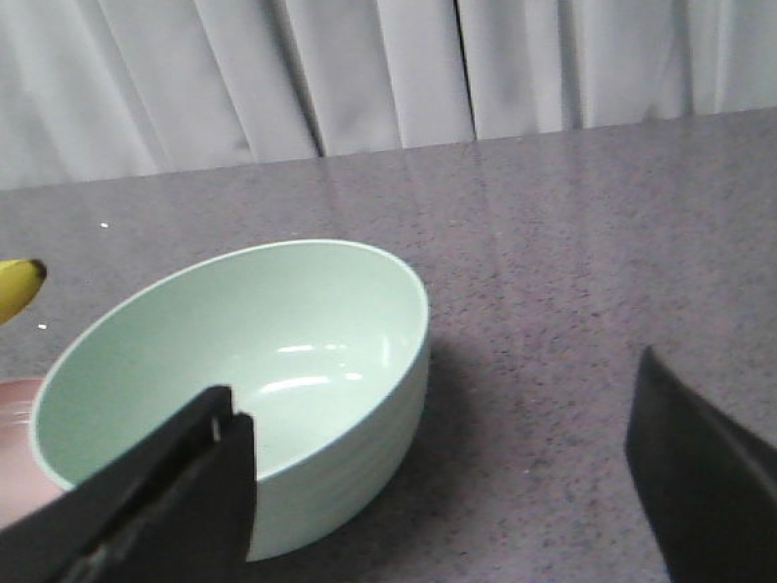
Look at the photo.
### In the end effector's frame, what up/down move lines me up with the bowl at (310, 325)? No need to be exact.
13 centimeters down

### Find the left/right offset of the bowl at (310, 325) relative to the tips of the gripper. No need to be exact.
8 centimeters left

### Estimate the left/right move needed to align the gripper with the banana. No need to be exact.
24 centimeters left

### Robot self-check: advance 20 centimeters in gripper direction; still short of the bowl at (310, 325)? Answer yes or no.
yes

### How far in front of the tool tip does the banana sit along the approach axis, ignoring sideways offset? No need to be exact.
roughly 26 centimeters

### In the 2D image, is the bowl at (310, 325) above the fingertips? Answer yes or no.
yes

